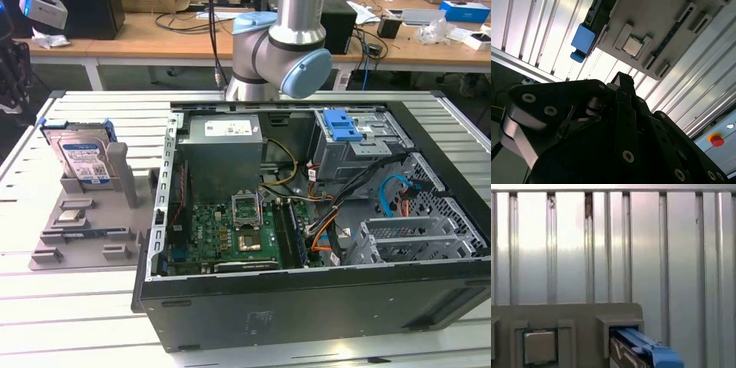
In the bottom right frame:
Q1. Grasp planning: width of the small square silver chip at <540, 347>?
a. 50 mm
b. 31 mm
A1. b

